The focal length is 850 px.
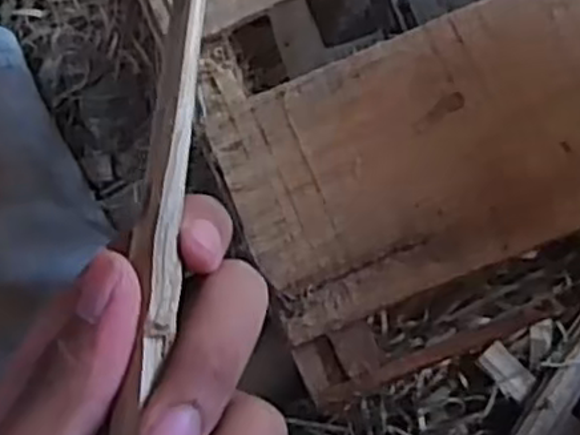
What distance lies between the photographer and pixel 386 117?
0.311 metres

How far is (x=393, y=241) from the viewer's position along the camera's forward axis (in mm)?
303

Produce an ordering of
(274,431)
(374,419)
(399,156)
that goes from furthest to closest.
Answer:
(374,419), (399,156), (274,431)

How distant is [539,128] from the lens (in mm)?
304

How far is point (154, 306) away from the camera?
0.197 metres

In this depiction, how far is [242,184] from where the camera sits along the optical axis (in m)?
0.312

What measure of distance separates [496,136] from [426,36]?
4.6cm

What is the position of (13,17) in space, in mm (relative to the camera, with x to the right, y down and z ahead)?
(-236, -170, 725)

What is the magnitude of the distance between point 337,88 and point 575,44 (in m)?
0.087

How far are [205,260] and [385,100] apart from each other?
0.130m

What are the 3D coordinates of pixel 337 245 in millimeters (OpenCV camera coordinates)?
(17, 10, 304)

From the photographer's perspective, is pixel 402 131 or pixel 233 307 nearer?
pixel 233 307

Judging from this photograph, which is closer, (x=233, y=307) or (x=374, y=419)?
(x=233, y=307)

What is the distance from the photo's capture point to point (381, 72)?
0.316 metres

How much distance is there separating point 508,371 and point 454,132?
380mm

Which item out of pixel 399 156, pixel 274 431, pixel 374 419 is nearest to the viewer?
pixel 274 431

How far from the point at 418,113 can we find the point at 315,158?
0.040 meters

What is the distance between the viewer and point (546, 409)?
0.625m

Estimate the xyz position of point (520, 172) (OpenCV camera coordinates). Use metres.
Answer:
(0.081, -0.016, 0.301)

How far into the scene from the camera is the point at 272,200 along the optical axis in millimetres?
309

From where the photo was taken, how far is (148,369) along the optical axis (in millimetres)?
192

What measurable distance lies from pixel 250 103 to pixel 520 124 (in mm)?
98
